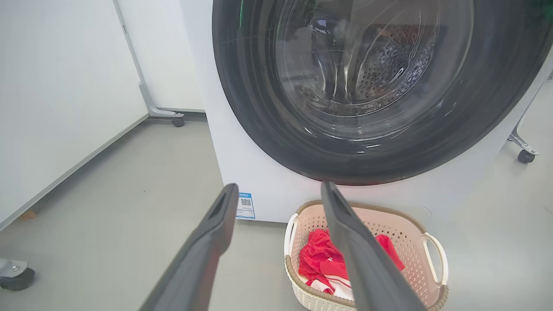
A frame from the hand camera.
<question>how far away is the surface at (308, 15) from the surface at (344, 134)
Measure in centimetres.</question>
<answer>20.8 cm</answer>
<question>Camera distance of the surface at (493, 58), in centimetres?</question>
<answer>25.9 cm</answer>
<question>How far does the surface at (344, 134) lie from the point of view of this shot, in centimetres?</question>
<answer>39.6 cm</answer>
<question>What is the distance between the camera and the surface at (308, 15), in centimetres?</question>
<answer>31.4 cm</answer>
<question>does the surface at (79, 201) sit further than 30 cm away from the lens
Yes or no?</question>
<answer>yes</answer>
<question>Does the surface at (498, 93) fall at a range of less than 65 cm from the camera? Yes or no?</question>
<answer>yes</answer>
